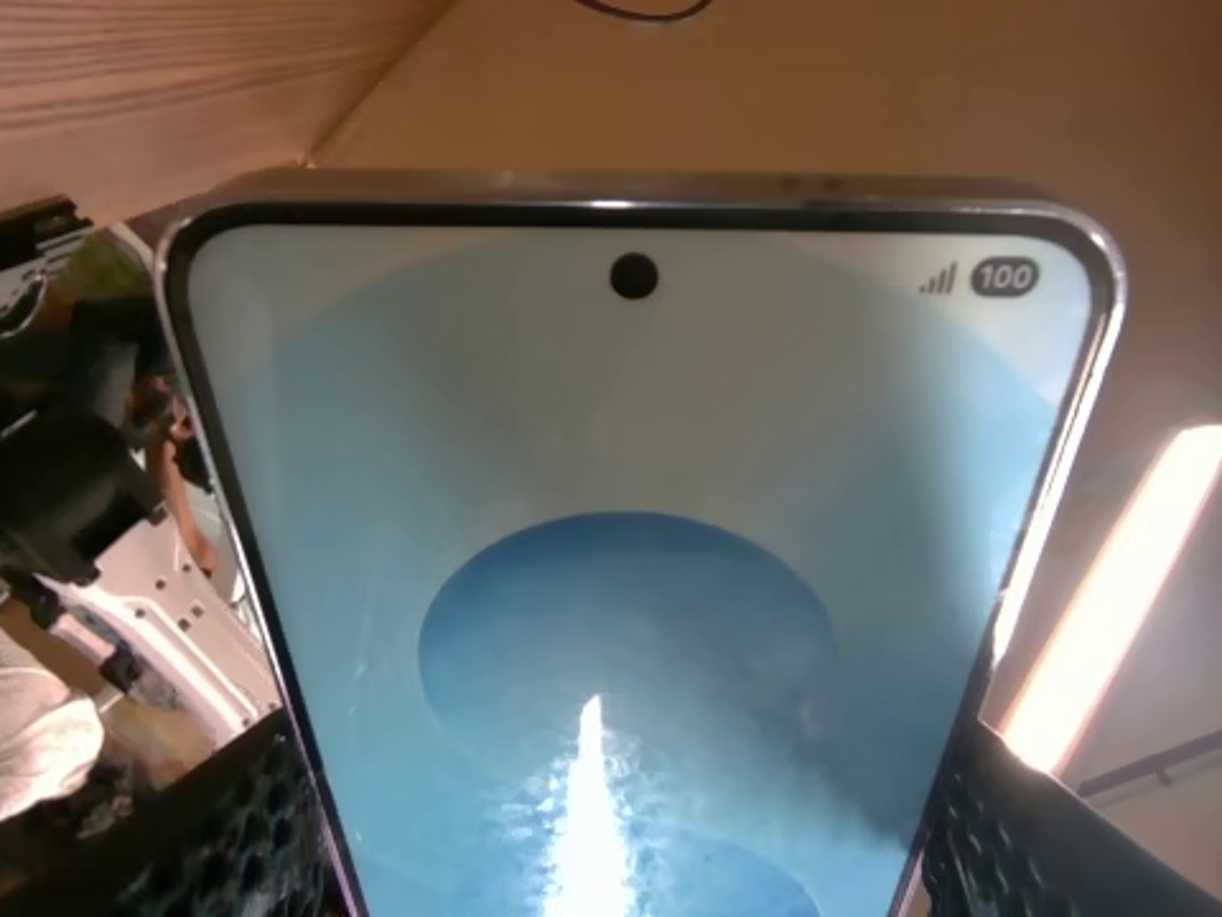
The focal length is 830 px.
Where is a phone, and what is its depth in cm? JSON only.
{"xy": [637, 424], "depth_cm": 6.7}
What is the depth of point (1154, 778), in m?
2.07
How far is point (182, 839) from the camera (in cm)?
6.5
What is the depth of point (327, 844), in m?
0.09
